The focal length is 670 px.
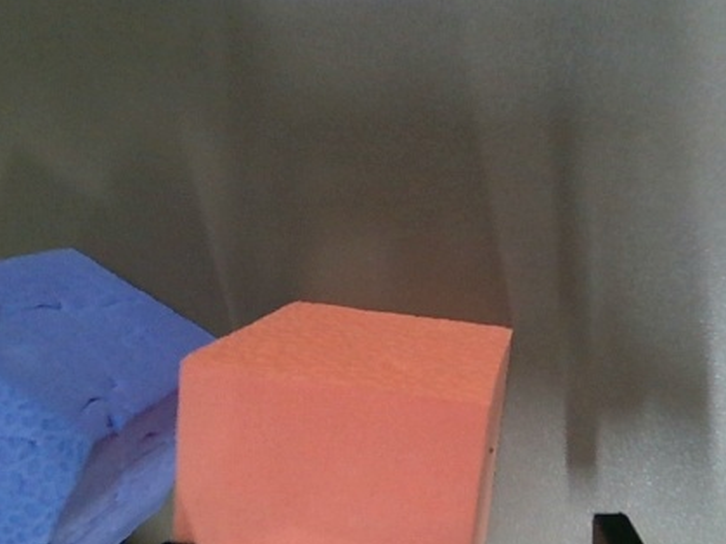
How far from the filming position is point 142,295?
0.19 metres

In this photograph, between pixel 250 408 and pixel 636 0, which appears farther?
pixel 636 0

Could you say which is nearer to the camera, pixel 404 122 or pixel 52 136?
pixel 404 122

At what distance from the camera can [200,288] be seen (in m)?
0.19

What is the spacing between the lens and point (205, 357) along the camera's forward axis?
12.9 cm

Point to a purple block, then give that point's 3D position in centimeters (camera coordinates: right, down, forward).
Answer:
(4, 416), at (-6.8, 2.8, 13.5)

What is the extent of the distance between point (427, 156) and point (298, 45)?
4.3cm

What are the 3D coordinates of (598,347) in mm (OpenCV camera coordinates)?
(58, 19, 160)

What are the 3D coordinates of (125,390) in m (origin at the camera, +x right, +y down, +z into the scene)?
(-0.050, 0.025, 0.149)

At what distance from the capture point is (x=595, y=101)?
0.15 meters

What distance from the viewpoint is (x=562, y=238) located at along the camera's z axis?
0.16 metres

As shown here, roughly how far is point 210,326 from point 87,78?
0.07m

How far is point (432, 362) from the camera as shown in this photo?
0.13 m

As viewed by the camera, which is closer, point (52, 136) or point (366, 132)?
point (366, 132)

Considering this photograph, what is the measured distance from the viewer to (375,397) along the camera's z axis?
0.12 metres

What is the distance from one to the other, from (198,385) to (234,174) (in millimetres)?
72

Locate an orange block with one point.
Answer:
(342,494)

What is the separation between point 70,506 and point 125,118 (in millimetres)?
100

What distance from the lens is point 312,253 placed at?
0.583 feet
